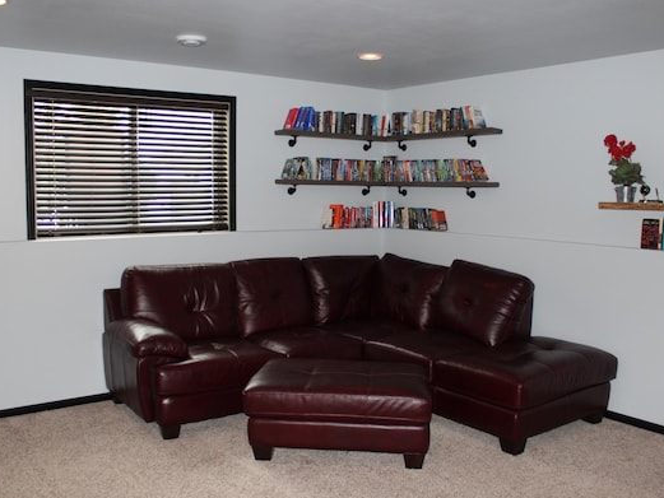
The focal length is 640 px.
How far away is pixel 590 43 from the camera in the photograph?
379 centimetres

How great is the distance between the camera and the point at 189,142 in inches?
193

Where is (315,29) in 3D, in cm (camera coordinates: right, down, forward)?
(-9, -120, 352)

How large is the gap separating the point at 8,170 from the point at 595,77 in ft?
12.7

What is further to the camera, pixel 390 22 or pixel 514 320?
pixel 514 320

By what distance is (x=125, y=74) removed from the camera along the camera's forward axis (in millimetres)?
4491

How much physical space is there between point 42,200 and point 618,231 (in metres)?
3.83

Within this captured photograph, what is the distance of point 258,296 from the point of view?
4.62 meters

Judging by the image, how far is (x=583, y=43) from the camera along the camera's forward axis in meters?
3.79

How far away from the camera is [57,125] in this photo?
171 inches

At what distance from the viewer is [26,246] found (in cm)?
412

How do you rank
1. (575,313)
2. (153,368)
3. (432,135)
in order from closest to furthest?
1. (153,368)
2. (575,313)
3. (432,135)

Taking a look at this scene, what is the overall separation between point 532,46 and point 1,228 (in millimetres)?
3504

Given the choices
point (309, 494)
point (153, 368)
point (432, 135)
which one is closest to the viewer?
point (309, 494)

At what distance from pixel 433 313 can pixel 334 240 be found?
1283 mm

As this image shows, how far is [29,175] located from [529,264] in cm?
349

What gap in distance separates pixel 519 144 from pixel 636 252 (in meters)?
1.22

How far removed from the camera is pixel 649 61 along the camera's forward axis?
3977mm

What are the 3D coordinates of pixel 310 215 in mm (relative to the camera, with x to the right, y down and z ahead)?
(-185, -284, 5487)

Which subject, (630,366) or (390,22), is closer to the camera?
(390,22)

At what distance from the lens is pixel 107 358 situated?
13.9 feet

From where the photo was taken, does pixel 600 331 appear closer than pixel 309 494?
No

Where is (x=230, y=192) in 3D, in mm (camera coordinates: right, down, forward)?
(-803, -442, 5048)
